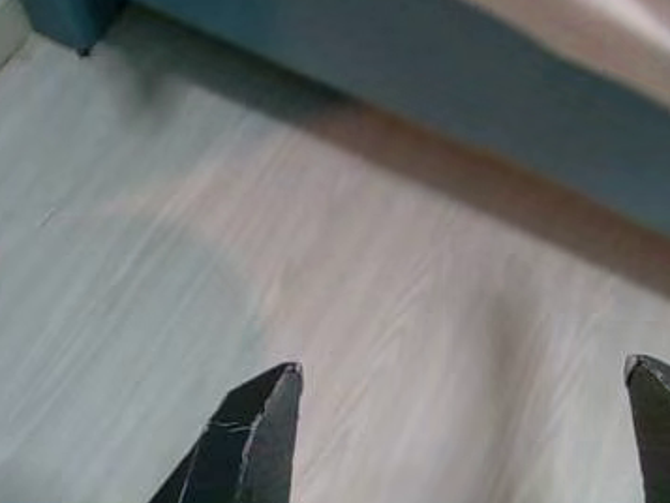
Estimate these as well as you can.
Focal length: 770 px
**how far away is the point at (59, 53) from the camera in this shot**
87.3 centimetres

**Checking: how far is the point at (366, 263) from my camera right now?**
77.0 centimetres

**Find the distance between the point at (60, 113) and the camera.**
83.8 centimetres

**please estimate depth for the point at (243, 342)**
72.8 centimetres

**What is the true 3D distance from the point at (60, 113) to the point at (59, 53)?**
8.2 centimetres

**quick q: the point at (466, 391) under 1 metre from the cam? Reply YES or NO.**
YES

